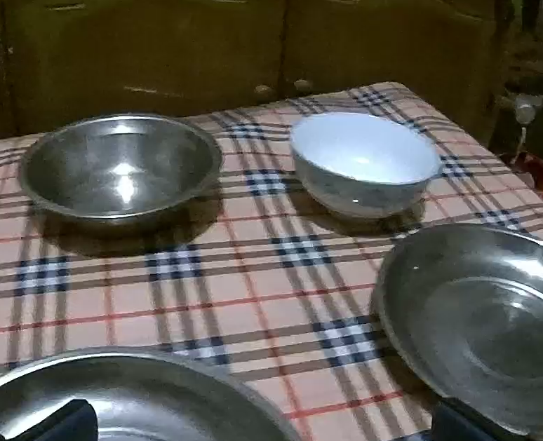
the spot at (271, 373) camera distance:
12.2 in
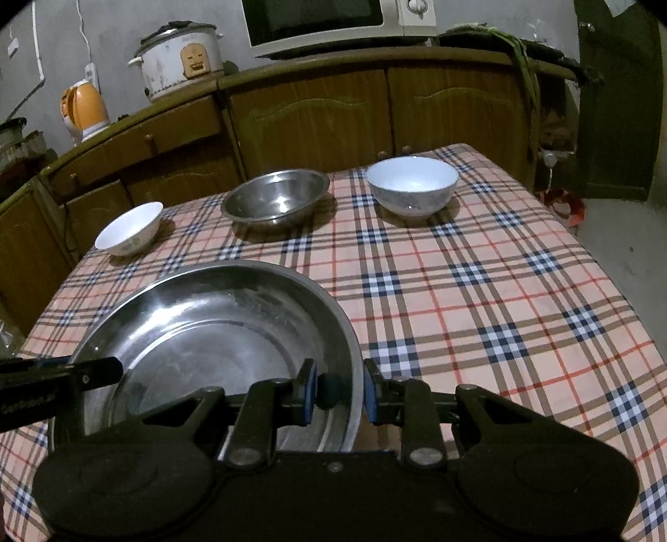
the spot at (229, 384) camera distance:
7.2 in
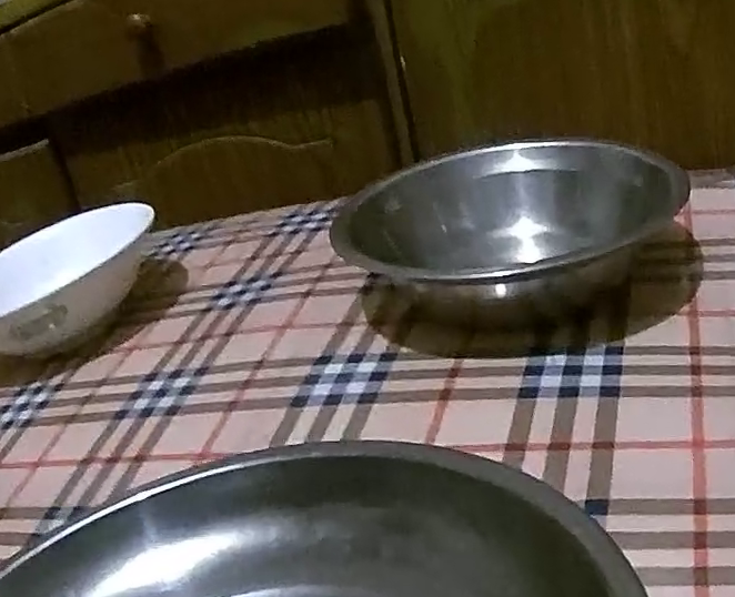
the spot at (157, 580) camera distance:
8.9 in
